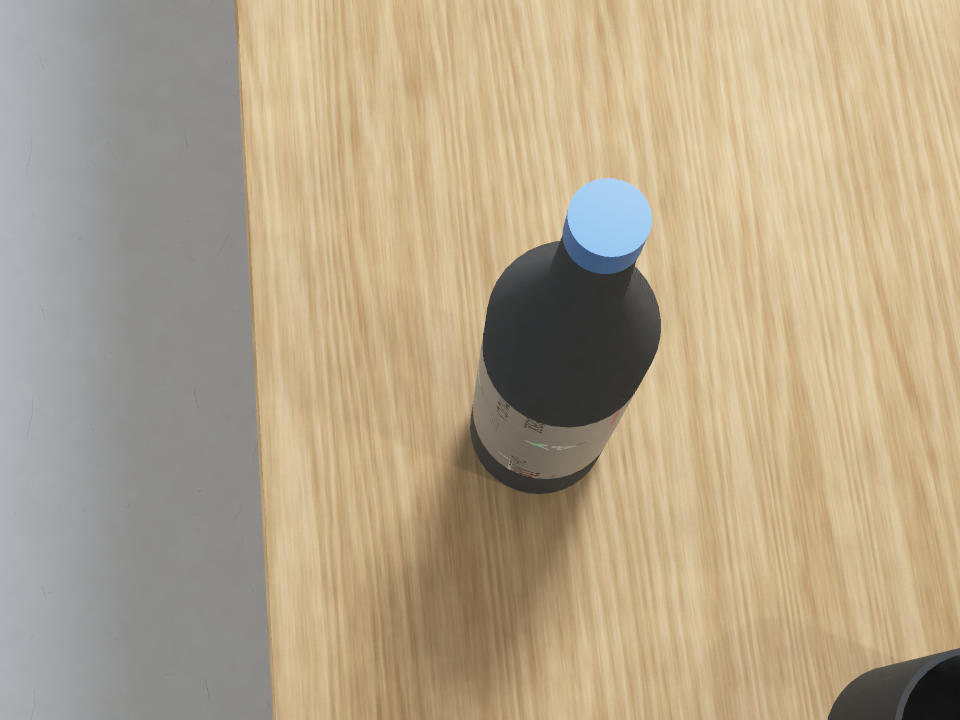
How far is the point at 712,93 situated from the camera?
83.7 cm

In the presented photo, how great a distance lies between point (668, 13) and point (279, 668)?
18.03 inches

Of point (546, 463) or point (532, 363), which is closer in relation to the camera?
point (532, 363)

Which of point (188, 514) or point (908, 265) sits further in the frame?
point (188, 514)

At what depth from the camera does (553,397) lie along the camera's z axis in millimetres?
578

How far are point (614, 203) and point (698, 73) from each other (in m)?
0.386

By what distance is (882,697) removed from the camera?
65.3cm

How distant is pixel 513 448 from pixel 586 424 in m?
0.072

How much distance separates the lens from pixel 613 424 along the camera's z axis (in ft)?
2.139

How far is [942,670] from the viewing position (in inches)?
27.96

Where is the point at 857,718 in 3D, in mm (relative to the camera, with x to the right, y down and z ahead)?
(187, 178, 678)

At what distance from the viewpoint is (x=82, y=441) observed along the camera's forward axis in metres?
1.659

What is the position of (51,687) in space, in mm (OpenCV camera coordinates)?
(-493, 377, 1573)

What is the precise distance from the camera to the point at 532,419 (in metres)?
0.615

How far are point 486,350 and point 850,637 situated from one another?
11.31 inches

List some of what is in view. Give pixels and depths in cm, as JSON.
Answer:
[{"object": "bottle", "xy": [566, 344], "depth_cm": 55.2}]

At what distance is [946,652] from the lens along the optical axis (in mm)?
632

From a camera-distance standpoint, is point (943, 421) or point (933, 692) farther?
point (943, 421)
